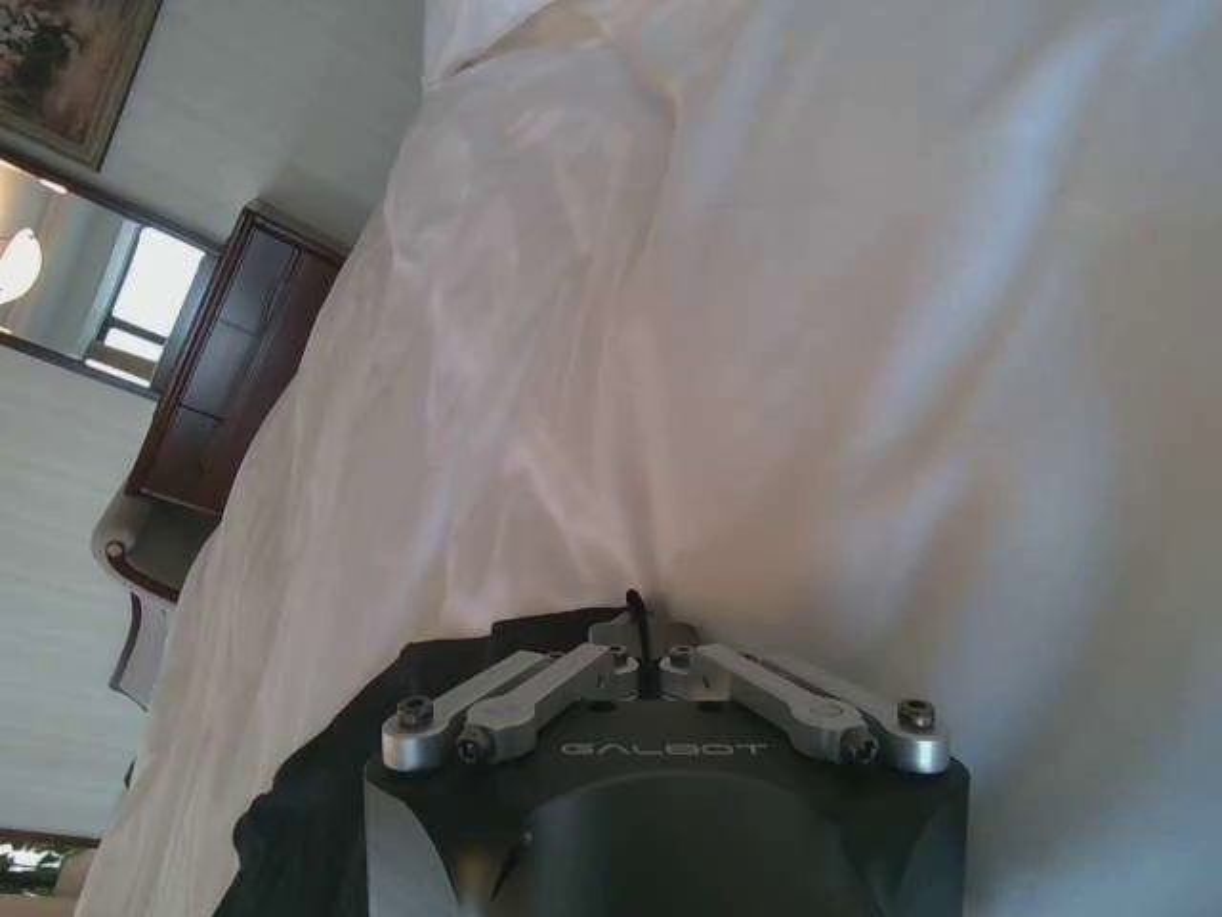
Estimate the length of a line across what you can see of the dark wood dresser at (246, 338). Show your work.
Real size ~ 116.2 cm
Opposite edges: (175, 503), (296, 226)
Apparent size = sqrt((296 - 175)**2 + (503 - 226)**2) = 302 px
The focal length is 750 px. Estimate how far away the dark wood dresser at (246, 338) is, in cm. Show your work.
Distance from the camera = focal length * real size / apparent size = 750 * 116.2 / 302 = 288.6 cm
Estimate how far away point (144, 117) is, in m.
2.770
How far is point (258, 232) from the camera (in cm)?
261.7
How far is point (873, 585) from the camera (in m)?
0.140
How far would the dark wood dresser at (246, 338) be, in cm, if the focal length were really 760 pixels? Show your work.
Distance from the camera = focal length * real size / apparent size = 760 * 116.2 / 302 = 292.4 cm
